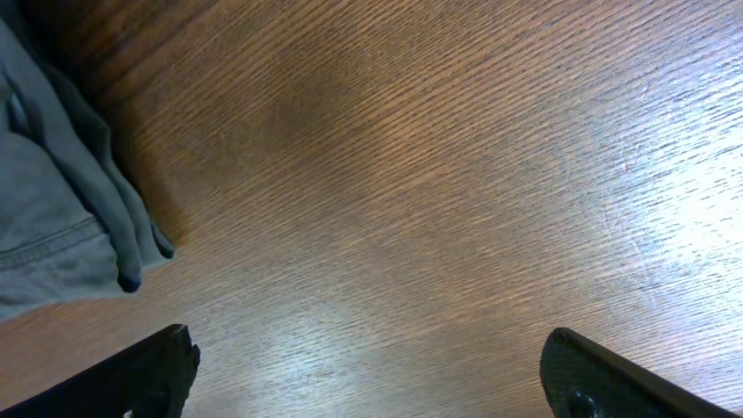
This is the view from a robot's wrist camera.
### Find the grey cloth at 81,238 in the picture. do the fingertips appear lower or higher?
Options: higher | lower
lower

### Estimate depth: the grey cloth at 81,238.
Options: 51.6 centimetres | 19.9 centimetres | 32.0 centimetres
19.9 centimetres

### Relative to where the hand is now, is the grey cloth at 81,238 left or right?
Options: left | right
left

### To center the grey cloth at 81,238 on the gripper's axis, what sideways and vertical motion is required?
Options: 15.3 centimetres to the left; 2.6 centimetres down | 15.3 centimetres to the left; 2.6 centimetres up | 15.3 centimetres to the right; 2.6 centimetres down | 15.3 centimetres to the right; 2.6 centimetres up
15.3 centimetres to the left; 2.6 centimetres down

